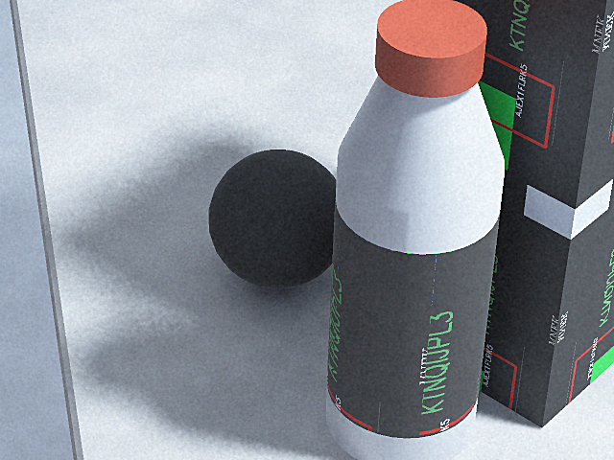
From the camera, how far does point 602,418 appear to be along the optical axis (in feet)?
1.994

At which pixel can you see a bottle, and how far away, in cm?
[414,241], 52.7 cm

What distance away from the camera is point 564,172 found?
0.540m

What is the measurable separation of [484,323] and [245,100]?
0.205m

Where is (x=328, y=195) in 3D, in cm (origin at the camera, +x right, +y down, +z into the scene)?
(0.7, -1.2, 62.9)

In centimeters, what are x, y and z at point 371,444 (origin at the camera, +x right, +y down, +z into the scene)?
(2.0, 6.7, 58.3)

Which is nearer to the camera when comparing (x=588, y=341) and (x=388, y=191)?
(x=388, y=191)

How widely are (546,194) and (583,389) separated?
9.4 centimetres

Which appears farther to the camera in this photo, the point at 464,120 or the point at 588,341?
the point at 588,341

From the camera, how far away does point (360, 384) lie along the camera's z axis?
57.0 centimetres

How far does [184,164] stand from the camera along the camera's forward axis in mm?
706

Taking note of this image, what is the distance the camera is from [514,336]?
59.0cm

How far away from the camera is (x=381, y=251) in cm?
53.3

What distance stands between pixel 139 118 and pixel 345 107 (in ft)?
0.266

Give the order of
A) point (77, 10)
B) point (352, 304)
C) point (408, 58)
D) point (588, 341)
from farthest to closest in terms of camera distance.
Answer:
point (77, 10), point (588, 341), point (352, 304), point (408, 58)

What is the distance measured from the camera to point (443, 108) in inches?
20.12

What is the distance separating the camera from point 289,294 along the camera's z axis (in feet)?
2.134

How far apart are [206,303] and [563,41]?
18.4 cm
